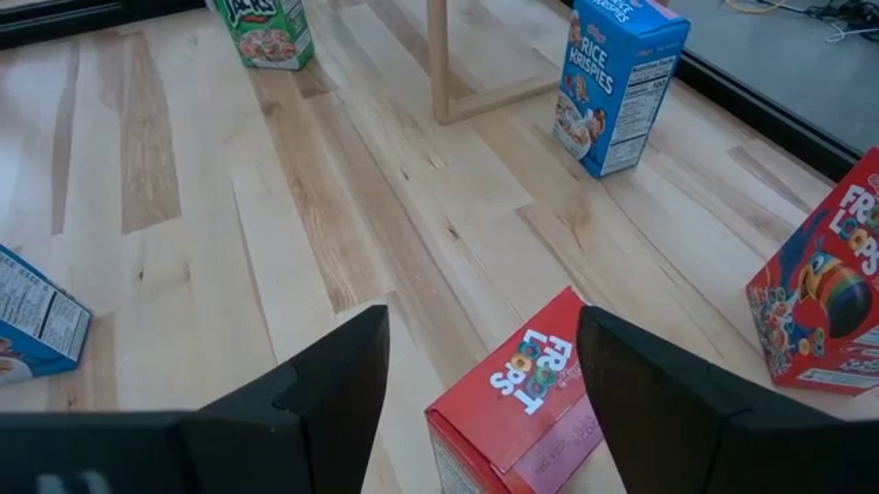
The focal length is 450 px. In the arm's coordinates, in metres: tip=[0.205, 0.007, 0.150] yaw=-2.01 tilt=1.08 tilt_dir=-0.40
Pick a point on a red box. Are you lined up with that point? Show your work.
Red box: pixel (813, 299)
Where the gripper would land, going straight down: (487, 392)
Offset right in the picture: about 0.178 m
Offset up in the picture: about 0.077 m
Picture right, in the arm's axes = (cos(yaw), sin(yaw)) = (cos(-2.01), sin(-2.01)) = (-0.425, -0.905)
Picture up, in the arm's axes = (-sin(yaw), cos(yaw)) = (0.905, -0.425)
Move = offset right * picture right + offset up * picture up = 0.178 * (-0.425, -0.905) + 0.077 * (0.905, -0.425) = (-0.006, -0.194) m
New position = tip + move = (0.205, 0.007) + (-0.006, -0.194) = (0.199, -0.187) m
Length of the move = sqrt((-0.006)^2 + (-0.194)^2) = 0.194 m
Lined up (within 0.02 m)? 0.194 >= 0.02, so no
